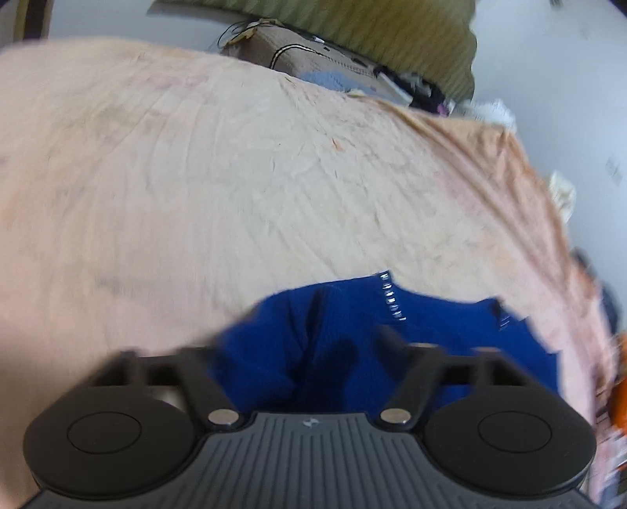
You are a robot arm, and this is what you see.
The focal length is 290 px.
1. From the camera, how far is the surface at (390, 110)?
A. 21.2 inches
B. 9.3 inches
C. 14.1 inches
A. 21.2 inches
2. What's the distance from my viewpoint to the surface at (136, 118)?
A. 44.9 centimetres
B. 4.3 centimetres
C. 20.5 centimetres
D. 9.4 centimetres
C. 20.5 centimetres
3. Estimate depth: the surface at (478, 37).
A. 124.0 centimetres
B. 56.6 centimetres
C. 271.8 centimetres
A. 124.0 centimetres
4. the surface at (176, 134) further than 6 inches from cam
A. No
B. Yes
B. Yes
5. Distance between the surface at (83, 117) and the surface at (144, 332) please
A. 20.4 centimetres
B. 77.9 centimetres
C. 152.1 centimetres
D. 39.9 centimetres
A. 20.4 centimetres
